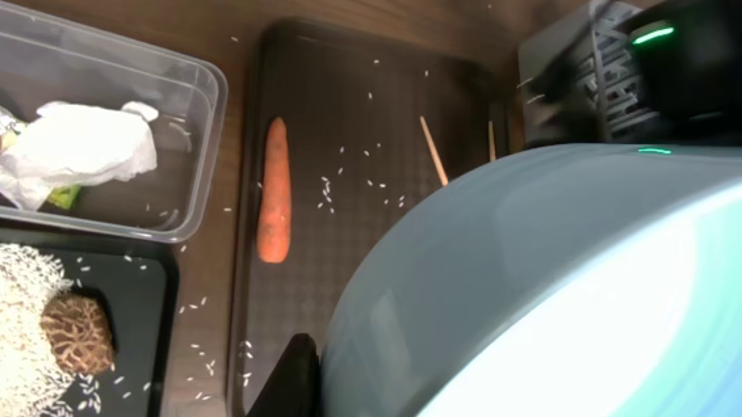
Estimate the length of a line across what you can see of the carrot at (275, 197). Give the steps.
Physical size: about 13.7 cm
Opposite edges: (272, 262), (280, 118)
Size in the image = sqrt((280 - 272)^2 + (262 - 118)^2) = 144 px
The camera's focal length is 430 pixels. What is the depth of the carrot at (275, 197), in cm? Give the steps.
Distance = focal length * physical size / size in the image = 430 * 13.7 / 144 = 40.9 cm
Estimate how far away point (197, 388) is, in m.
0.349
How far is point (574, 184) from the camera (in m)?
0.066
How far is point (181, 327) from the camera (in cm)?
35.4
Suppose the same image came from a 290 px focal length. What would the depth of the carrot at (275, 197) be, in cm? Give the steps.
Distance = focal length * physical size / size in the image = 290 * 13.7 / 144 = 27.6 cm
